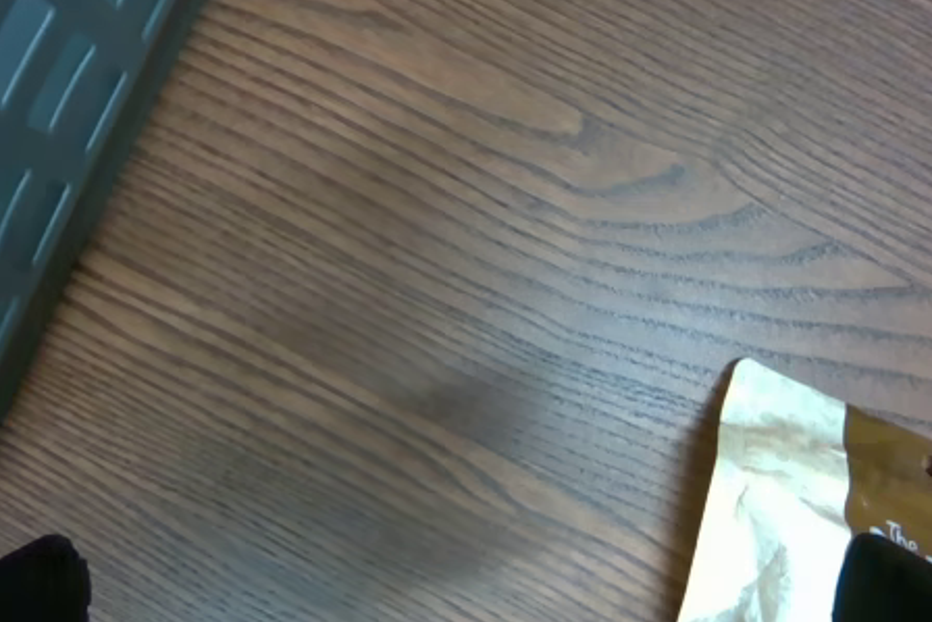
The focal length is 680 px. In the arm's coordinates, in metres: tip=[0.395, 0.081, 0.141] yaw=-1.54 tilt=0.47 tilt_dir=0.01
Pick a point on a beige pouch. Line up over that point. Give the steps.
Beige pouch: pixel (826, 477)
Spot straight below the gripper: (442, 437)
Offset right in the image ≈ 0.130 m
Offset up in the image ≈ -0.011 m
Image right, in the arm's axes = (cos(yaw), sin(yaw)) = (cos(-1.54), sin(-1.54)) = (0.031, -1.000)
Image up, in the arm's axes = (-sin(yaw), cos(yaw)) = (1.000, 0.031)
Move = offset right × image right + offset up × image up = 0.130 × (0.031, -1.000) + (-0.011) × (1.000, 0.031) = (-0.007, -0.130) m
Goal = tip + move = (0.395, 0.081) + (-0.007, -0.130) = (0.388, -0.049) m
Length of the move = √((-0.007)² + (-0.130)²) = 0.130 m
Lined up before moving (within 0.02 m)? 0.130 ≥ 0.02, so no
